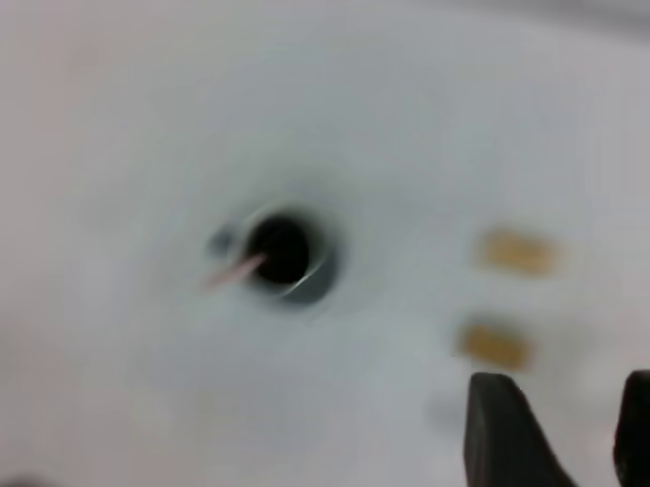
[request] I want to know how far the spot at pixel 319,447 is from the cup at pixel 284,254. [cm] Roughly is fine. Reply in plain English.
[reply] Straight-line distance, the spot at pixel 319,447 to the cup at pixel 284,254: 19 cm.
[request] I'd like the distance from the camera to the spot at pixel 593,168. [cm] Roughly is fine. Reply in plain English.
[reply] The spot at pixel 593,168 appears at a camera distance of 60 cm.
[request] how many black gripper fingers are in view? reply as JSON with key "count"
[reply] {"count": 2}
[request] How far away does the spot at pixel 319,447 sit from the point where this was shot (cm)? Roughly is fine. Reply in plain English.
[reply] The camera sees the spot at pixel 319,447 at a depth of 60 cm.
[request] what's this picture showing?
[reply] A blurry view of a pale surface with a round, dark-inside container holding a pinkish stick-like item, and two yellowish-tan blocks to its right.
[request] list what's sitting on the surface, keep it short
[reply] cup-like container, pinkish stick, two tan blocks
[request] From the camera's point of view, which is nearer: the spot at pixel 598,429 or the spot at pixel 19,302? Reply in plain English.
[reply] When the spot at pixel 598,429 and the spot at pixel 19,302 are compared by distance to the camera, the closer is the spot at pixel 598,429.
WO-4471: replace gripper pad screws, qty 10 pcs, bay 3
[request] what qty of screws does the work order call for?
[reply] 10 pcs
